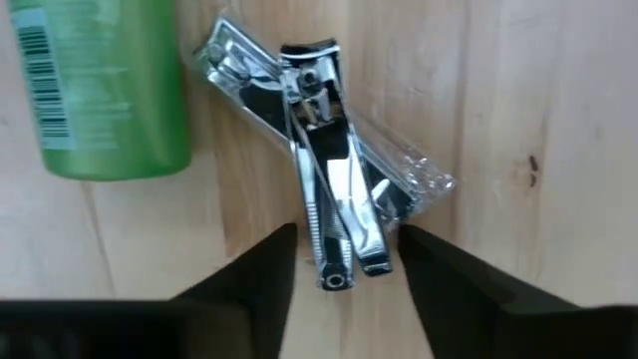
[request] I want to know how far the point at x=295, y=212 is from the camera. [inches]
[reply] 4.2
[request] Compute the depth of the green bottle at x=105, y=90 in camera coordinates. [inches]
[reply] 3.0
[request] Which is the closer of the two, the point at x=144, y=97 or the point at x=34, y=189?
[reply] point at x=144, y=97
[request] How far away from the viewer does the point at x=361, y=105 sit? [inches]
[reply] 3.9
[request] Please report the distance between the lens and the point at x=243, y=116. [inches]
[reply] 3.9
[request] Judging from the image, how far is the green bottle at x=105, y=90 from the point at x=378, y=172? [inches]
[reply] 2.9
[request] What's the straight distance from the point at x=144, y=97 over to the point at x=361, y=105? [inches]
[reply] 2.4
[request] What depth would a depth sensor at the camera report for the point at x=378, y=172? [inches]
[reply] 3.6
